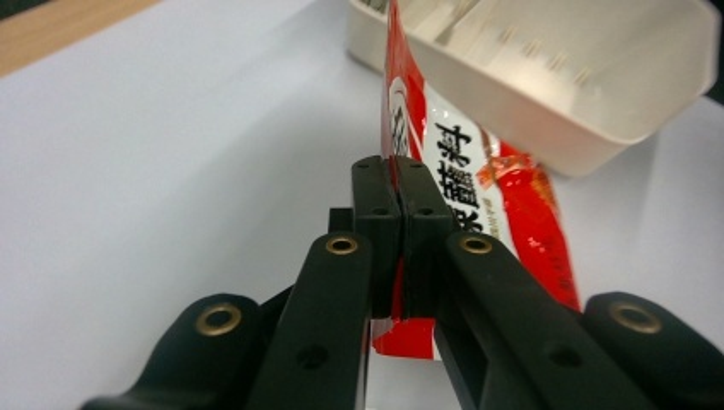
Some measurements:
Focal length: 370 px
Operator: What's nearer the camera in this picture, the spot at (458,344) or the spot at (371,67)?
Robot: Looks like the spot at (458,344).
Operator: How far is it from the spot at (458,344) over to the spot at (57,19) (millimetres)?
Robot: roughly 359 millimetres
Operator: Is the spot at (45,344) set back farther from the camera than the spot at (57,19)? (Y/N)
Robot: N
